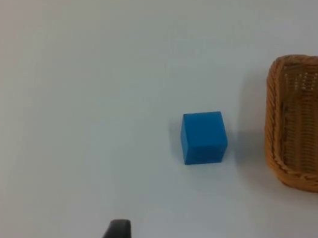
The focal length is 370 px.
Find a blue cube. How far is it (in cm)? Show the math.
Pixel: (203, 137)
Edges: (201, 112), (205, 163)
Apparent span = sqrt((205 - 201)^2 + (163 - 112)^2) = 51 px
Actual span: about 6.5 cm
Distance from the camera = focal length * actual span / apparent span = 370 * 6.5 / 51 = 47.2 cm
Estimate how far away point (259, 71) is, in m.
0.570
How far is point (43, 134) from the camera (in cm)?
51.6
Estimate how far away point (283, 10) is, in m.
0.644
